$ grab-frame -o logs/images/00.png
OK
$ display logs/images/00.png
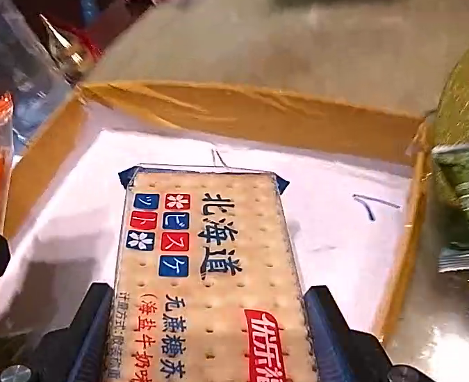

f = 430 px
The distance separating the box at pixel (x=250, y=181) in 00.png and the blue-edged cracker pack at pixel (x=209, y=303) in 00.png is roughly 5.8 centimetres.
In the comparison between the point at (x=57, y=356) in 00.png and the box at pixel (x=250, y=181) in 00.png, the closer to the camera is the point at (x=57, y=356) in 00.png.
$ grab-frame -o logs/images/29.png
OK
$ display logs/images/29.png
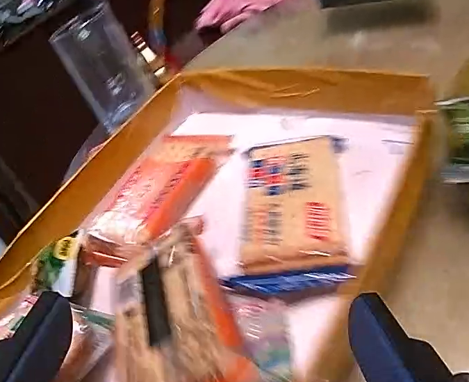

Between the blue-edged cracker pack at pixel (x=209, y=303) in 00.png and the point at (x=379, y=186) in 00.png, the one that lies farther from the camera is the point at (x=379, y=186) in 00.png.
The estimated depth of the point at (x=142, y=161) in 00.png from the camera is 26.8 centimetres.
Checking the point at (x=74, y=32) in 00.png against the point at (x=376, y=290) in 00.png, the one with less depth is the point at (x=376, y=290) in 00.png.
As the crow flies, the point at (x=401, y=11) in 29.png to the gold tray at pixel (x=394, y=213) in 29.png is 38.4 centimetres.
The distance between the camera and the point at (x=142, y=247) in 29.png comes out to 26.3 centimetres.
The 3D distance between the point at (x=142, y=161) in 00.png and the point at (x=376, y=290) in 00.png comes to 16.4 centimetres.
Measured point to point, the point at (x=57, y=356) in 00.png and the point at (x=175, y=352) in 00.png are 3.1 centimetres apart.
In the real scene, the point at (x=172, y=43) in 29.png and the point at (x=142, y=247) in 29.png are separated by 114.1 centimetres, point to point.
